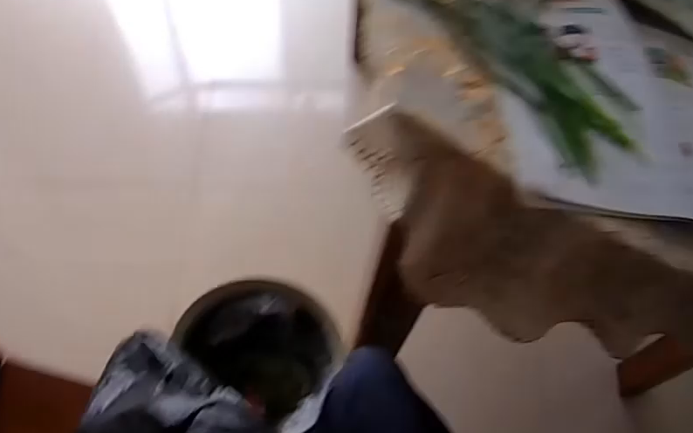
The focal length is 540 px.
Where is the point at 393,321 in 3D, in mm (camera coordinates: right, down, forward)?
(65, 138, 711)

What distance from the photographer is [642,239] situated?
1.225 ft

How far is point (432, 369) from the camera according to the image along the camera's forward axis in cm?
119.2

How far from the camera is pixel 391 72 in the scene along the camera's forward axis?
439 mm

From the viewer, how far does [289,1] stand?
11.500ft

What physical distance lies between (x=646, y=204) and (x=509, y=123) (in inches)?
5.06

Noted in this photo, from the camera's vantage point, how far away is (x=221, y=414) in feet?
1.380

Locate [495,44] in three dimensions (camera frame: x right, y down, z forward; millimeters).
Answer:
(141, -156, 462)

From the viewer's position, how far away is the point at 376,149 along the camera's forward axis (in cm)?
43.9

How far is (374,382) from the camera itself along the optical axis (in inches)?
22.39

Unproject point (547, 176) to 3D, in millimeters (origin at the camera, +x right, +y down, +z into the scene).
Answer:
(154, -33, 389)

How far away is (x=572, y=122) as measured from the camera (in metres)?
0.414

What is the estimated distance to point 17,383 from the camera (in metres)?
0.549

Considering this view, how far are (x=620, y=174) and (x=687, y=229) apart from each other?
0.249 feet
